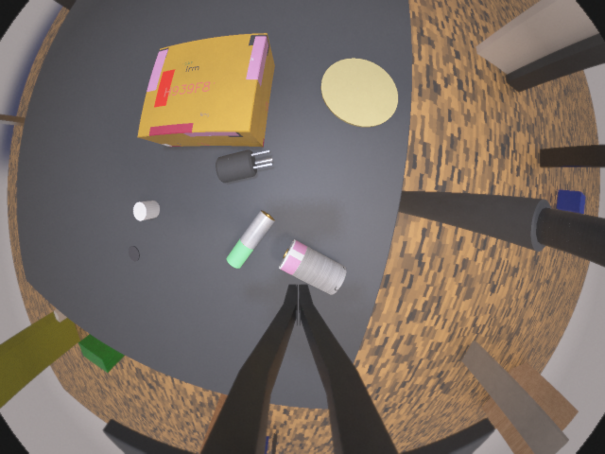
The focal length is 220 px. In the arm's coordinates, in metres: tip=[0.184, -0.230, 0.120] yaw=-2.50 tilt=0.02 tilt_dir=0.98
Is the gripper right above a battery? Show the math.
Battery: at (313, 268)
Going straight down, the gripper lands at: (299, 262)
Offset right in the picture: about 0.013 m
Offset up in the picture: about -0.006 m
Picture right, in the arm's axes = (cos(yaw), sin(yaw)) = (cos(-2.50), sin(-2.50)) = (-0.801, -0.598)
Picture up, in the arm's axes = (-sin(yaw), cos(yaw)) = (0.598, -0.801)
Move = offset right * picture right + offset up * picture up = 0.013 * (-0.801, -0.598) + (-0.006) * (0.598, -0.801) = (-0.014, -0.003) m
Goal = tip + move = (0.184, -0.230) + (-0.014, -0.003) = (0.170, -0.233) m
Length of the move = sqrt((-0.014)^2 + (-0.003)^2) = 0.014 m
Lined up (within 0.02 m)? 0.014 < 0.02, so yes
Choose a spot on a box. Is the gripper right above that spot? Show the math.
Box: at (210, 93)
Going straight down, the gripper lands at: (299, 262)
Offset right in the picture: about -0.075 m
Offset up in the picture: about 0.152 m
Picture right, in the arm's axes = (cos(yaw), sin(yaw)) = (cos(-2.50), sin(-2.50)) = (-0.801, -0.598)
Picture up, in the arm's axes = (-sin(yaw), cos(yaw)) = (0.598, -0.801)
Move = offset right * picture right + offset up * picture up = -0.075 * (-0.801, -0.598) + 0.152 * (0.598, -0.801) = (0.151, -0.077) m
Goal = tip + move = (0.184, -0.230) + (0.151, -0.077) = (0.335, -0.307) m
Length of the move = sqrt(0.151^2 + (-0.077)^2) = 0.169 m
Lined up (within 0.02 m)? 0.169 >= 0.02, so no
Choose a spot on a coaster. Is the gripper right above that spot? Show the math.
Coaster: at (359, 93)
Going straight down, the gripper lands at: (299, 262)
Offset right in the picture: about 0.064 m
Offset up in the picture: about 0.177 m
Picture right, in the arm's axes = (cos(yaw), sin(yaw)) = (cos(-2.50), sin(-2.50)) = (-0.801, -0.598)
Picture up, in the arm's axes = (-sin(yaw), cos(yaw)) = (0.598, -0.801)
Move = offset right * picture right + offset up * picture up = 0.064 * (-0.801, -0.598) + 0.177 * (0.598, -0.801) = (0.055, -0.180) m
Goal = tip + move = (0.184, -0.230) + (0.055, -0.180) = (0.239, -0.410) m
Length of the move = sqrt(0.055^2 + (-0.180)^2) = 0.188 m
Lined up (within 0.02 m)? 0.188 >= 0.02, so no
